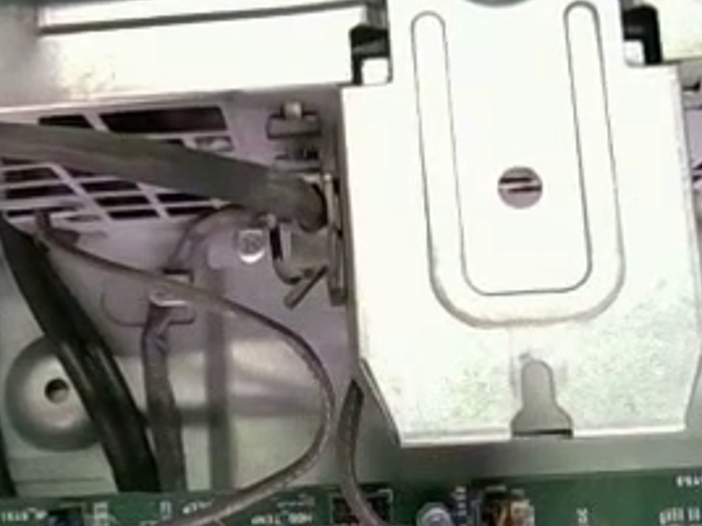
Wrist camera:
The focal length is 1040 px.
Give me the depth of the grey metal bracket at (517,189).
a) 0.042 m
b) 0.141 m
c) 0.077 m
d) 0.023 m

b)

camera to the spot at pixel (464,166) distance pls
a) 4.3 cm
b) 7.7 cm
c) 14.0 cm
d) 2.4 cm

c)

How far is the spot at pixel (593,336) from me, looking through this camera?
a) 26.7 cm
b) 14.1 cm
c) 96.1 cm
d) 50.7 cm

b)

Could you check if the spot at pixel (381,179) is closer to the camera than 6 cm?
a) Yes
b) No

b)

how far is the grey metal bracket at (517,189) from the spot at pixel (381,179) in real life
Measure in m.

0.018 m

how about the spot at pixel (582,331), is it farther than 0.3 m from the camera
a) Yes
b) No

b)

